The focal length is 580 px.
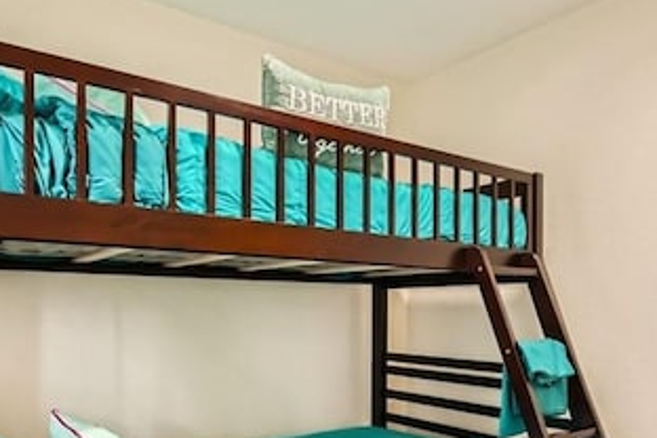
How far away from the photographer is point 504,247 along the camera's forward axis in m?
2.33

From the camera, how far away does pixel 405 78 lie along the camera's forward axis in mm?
3635

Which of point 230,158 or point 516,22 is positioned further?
point 516,22

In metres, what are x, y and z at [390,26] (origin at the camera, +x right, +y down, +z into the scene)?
(0.32, -0.91, 3.01)

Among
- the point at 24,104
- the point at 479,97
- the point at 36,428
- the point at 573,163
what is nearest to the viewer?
the point at 24,104

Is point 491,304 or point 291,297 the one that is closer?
point 491,304

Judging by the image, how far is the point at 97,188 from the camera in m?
1.48

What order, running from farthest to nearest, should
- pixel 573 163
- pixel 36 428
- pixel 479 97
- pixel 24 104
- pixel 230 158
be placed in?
1. pixel 479 97
2. pixel 573 163
3. pixel 36 428
4. pixel 230 158
5. pixel 24 104

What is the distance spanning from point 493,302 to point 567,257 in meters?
0.85

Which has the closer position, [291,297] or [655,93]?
[655,93]

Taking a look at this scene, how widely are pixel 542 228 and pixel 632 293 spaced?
0.46 m

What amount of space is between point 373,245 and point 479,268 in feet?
1.47

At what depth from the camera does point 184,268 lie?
8.39 ft

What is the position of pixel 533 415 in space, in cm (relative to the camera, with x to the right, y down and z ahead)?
(70, 67, 187)

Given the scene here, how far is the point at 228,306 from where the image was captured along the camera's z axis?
9.13ft

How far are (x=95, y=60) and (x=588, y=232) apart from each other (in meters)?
2.26

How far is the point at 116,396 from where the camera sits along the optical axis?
242 centimetres

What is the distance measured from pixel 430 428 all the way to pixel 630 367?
3.16 feet

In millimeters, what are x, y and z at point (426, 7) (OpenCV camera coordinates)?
(460, -941, 2819)

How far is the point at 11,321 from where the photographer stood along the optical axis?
229 cm

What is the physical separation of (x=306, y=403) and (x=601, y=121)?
1.95 m

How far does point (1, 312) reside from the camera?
7.47ft

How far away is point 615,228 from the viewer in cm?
246
